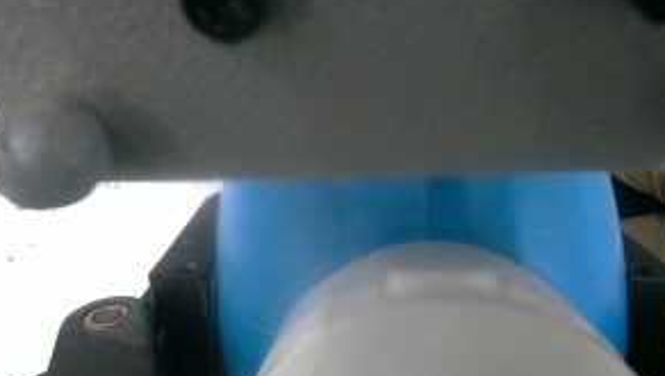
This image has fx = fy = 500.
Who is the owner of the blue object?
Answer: The photo cannot show that.
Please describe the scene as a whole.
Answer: A textured grey panel with dark round recesses and a rounded grey knob extends across the top of the view. Below it is a smooth blue object with a rounded whitish part in front of it, flanked by black parts. The background is bright white on the left, with a small brownish area on the right.
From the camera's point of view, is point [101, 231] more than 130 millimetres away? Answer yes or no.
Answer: Yes
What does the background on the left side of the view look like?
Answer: A bright, overexposed white area.
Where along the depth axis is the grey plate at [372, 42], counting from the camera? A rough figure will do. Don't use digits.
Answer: Forty-seven millimetres
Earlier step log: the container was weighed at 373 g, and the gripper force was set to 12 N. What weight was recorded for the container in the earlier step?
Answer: 373 g.
